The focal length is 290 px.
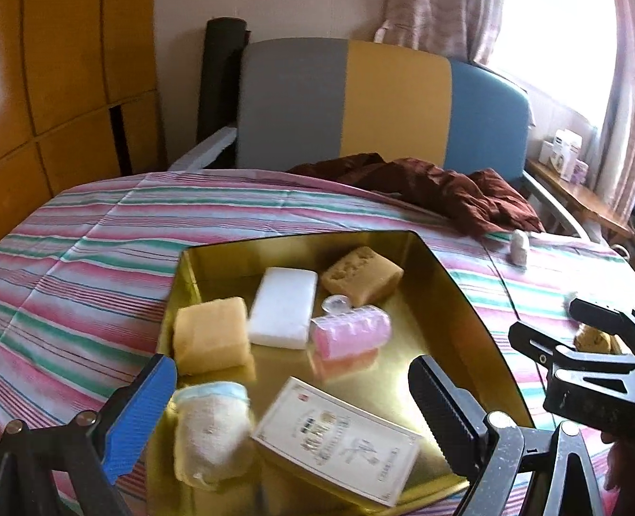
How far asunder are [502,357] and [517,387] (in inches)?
1.22

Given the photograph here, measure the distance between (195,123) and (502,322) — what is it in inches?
56.08

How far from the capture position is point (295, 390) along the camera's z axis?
0.566 ft

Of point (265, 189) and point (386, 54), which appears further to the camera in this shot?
point (386, 54)

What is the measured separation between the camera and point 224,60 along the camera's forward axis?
2.946 feet

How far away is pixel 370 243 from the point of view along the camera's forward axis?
343 millimetres

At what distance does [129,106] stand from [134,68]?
18.6 cm

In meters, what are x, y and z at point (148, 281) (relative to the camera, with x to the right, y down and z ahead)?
(-0.208, 0.028, 0.318)

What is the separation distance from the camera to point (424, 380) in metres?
0.10

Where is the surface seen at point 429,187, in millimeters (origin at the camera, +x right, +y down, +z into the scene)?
(195, -122, 468)

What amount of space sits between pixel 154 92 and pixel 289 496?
4.921 feet

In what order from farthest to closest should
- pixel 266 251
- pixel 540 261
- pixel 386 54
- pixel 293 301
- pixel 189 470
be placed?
pixel 386 54, pixel 540 261, pixel 266 251, pixel 293 301, pixel 189 470

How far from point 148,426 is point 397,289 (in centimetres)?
30.4

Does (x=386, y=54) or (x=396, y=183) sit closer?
(x=396, y=183)

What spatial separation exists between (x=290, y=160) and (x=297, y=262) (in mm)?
748

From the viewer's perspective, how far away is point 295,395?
17.0 centimetres

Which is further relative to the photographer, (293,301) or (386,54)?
(386,54)

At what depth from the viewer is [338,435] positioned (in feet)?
0.49

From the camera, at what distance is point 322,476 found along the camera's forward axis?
0.13 metres

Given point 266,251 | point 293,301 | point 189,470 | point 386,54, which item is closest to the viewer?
point 189,470

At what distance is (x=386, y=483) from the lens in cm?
12.4

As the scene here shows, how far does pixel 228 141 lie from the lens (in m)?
0.91

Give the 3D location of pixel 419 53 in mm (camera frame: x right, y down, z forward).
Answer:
(378, -726, 806)
